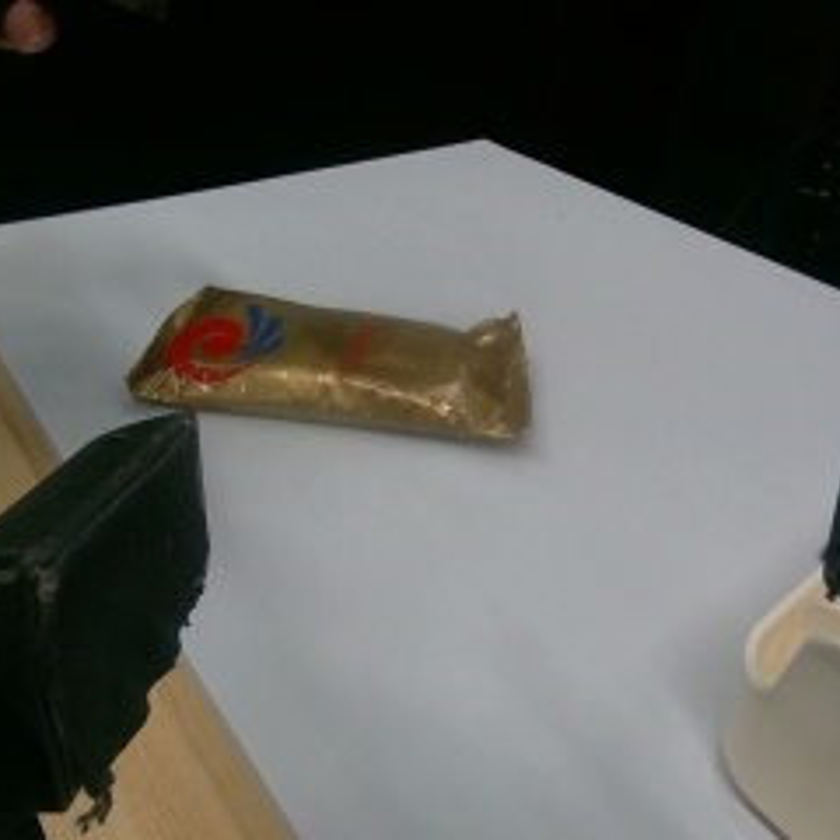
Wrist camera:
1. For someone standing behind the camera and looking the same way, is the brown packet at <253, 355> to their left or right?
left
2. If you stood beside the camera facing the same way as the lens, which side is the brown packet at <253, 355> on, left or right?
left
